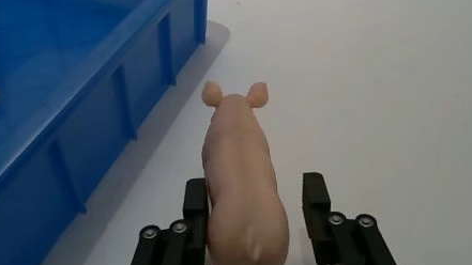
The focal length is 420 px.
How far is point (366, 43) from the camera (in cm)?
31.9
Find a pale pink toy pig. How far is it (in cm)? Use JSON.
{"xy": [248, 221], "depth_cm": 15.1}
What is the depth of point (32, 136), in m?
0.141
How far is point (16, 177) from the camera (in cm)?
13.4
